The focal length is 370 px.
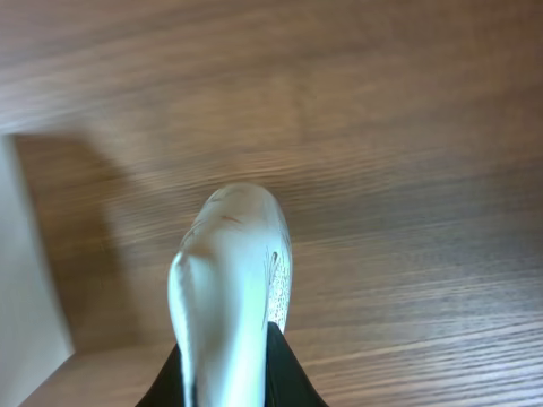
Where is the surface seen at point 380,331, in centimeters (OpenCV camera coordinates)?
(8.4, 9.9, 29.0)

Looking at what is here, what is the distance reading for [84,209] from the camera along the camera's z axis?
0.28 m

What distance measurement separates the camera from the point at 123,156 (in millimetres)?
275

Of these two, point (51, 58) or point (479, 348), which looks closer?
point (51, 58)

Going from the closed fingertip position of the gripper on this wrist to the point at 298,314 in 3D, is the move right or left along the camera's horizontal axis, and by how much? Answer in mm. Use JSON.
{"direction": "right", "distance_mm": 28}

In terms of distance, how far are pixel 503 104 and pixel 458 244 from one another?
106 millimetres

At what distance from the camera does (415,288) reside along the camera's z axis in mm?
288

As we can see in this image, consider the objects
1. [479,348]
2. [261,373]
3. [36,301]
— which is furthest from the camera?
[479,348]

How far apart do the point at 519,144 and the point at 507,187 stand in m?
0.03

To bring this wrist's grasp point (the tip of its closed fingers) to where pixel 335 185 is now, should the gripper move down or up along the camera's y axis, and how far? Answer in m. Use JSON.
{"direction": "up", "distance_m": 0.048}

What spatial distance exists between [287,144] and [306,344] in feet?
0.51

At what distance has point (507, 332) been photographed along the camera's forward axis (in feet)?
0.96

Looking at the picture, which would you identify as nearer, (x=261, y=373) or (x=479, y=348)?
(x=261, y=373)

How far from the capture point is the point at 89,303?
28.5 cm

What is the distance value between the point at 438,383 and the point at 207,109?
0.28 m

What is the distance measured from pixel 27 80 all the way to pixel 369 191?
27.6 cm

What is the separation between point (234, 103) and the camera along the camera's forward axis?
27.3cm

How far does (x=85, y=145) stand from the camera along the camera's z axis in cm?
27.4

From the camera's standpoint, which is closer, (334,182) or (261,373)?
(261,373)

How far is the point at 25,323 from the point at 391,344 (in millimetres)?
274

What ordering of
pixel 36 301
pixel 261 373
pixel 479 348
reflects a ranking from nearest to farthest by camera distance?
pixel 261 373, pixel 36 301, pixel 479 348

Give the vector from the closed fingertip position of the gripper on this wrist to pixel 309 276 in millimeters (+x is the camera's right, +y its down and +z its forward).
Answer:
(37, 21, 191)

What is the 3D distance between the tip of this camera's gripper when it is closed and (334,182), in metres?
0.20

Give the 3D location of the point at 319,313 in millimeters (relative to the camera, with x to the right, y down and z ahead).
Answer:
(37, 85, 288)

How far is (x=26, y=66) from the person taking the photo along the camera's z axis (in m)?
0.27

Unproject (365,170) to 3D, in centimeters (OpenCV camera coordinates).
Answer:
(6.9, -2.5, 27.9)

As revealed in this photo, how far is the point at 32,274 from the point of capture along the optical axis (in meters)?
0.27
